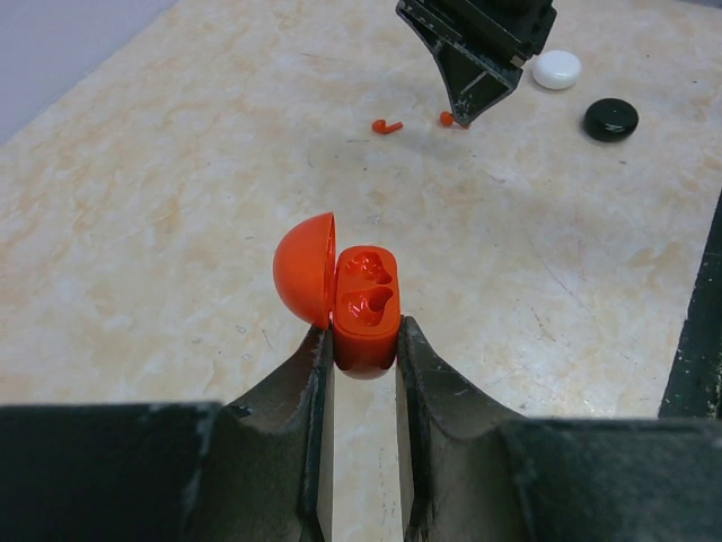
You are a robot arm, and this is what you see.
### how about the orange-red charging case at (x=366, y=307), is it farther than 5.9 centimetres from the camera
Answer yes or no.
Yes.

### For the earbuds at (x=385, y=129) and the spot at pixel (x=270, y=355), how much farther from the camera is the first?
Approx. 10.1 centimetres.

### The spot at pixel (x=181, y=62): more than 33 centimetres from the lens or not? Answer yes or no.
Yes.

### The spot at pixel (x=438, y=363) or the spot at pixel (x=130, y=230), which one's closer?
The spot at pixel (x=438, y=363).

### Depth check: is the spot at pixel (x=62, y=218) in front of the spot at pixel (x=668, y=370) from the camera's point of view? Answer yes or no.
No.

